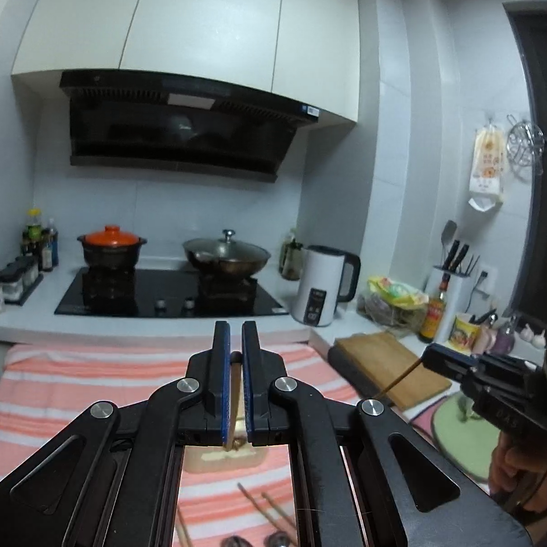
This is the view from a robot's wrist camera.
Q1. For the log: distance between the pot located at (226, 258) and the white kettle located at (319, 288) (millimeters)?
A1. I get 310 millimeters.

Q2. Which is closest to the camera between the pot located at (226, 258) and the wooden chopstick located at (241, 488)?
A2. It looks like the wooden chopstick is nearer.

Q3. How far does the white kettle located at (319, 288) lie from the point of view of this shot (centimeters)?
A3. About 81.2 centimeters.

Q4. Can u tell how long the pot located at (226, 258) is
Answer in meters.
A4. Maybe 0.298 meters.

